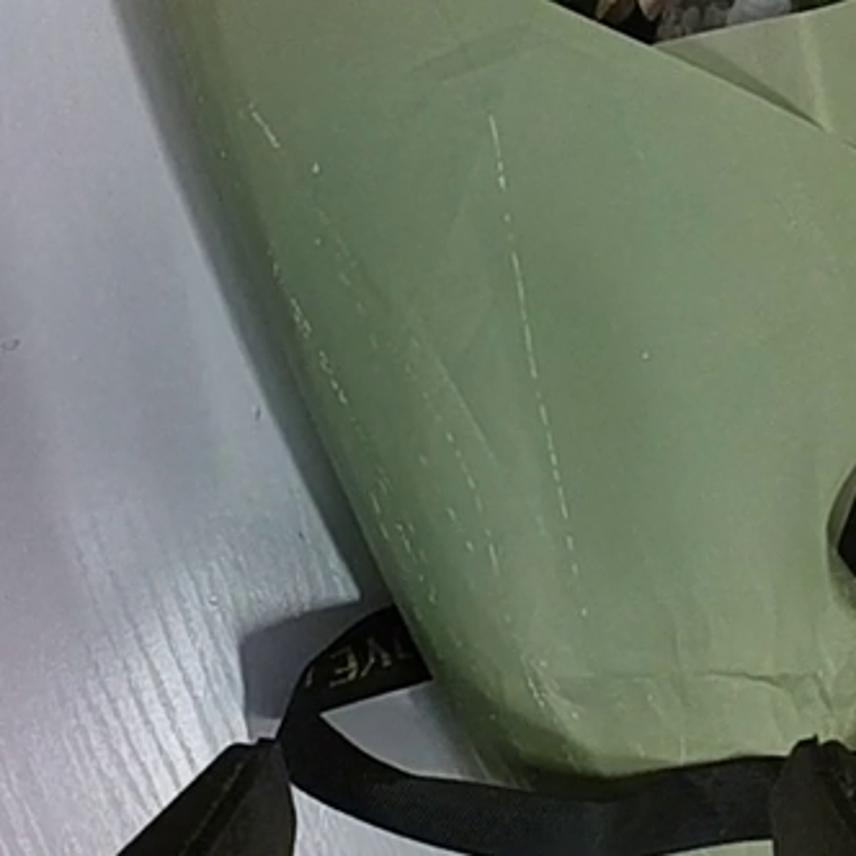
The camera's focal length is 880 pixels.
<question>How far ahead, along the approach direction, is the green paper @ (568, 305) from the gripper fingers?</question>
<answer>The green paper @ (568, 305) is 9.7 centimeters ahead.</answer>
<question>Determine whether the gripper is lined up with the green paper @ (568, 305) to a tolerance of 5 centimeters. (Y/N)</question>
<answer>Y.</answer>
